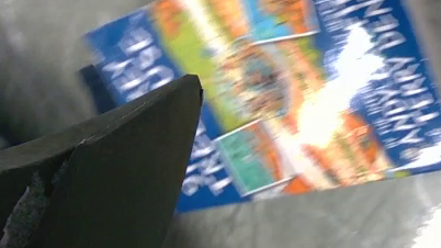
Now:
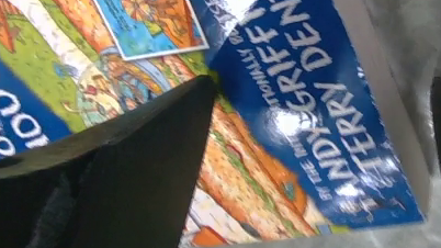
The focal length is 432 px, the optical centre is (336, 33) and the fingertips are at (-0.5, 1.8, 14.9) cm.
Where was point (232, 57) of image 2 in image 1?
[332, 40]
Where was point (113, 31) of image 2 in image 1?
[249, 22]
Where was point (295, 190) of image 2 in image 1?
[368, 141]
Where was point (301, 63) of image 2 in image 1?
[382, 43]
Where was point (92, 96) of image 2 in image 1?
[224, 71]
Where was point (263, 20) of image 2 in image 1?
[358, 12]
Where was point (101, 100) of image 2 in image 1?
[230, 75]
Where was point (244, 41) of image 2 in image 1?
[342, 28]
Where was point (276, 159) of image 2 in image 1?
[356, 117]
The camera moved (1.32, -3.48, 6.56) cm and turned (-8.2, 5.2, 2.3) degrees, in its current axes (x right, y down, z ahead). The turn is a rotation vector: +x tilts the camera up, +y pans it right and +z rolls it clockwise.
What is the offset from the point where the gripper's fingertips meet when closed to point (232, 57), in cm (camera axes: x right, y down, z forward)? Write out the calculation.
Same point in image 1: (332, 40)
Lens distortion: small
With the camera's turn undone = (332, 40) rotated by (8.2, -5.2, -2.3) degrees = (291, -21)
Parallax in y = -21 - 57 = -78 px
Pixels from centre = -21 - 33 = -54 px
Depth = (focal length * move down - pixels from centre * move ahead) / parallax = (432 * (-3.48) - (-54) * 6.56) / (-78) = (-1503.36 - (-354.24)) / (-78) = -1149.12 / (-78) = 14.7 cm
Right of the camera = (x - centre x) * depth / focal length = (232 - 336) * 14.7 / 432 = -3.5 cm
Down from the camera = (y - centre y) * depth / focal length = (57 - 33) * 14.7 / 432 = 0.8 cm
From the fingertips = (right, down, depth) - fingertips = (-3.5, 0.8, 14.7) - (-0.5, 1.8, 14.9) = (-3.0, -1.0, -0.2) cm
Would the fingertips close on that exact spot? maybe
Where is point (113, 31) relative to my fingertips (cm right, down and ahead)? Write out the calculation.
Same point in image 1: (249, 22)
Lens distortion: small
With the camera's turn undone = (249, 22) rotated by (8.2, -5.2, -2.3) degrees = (204, -37)
Parallax in x = 204 - 113 = 91 px
Pixels from centre = 204 - 336 = -132 px
Depth = (focal length * move right - pixels from centre * move ahead) / parallax = (432 * 1.32 - (-132) * 6.56) / 91 = (570.24 - (-865.92)) / 91 = 1436.16 / 91 = 15.8 cm
Right of the camera = (x - centre x) * depth / focal length = (113 - 336) * 15.8 / 432 = -8.2 cm
Down from the camera = (y - centre y) * depth / focal length = (31 - 33) * 15.8 / 432 = -0.1 cm
From the fingertips = (right, down, depth) - fingertips = (-8.2, -0.1, 15.8) - (-0.5, 1.8, 14.9) = (-7.7, -1.9, 0.9) cm
Would the fingertips close on that exact spot? no
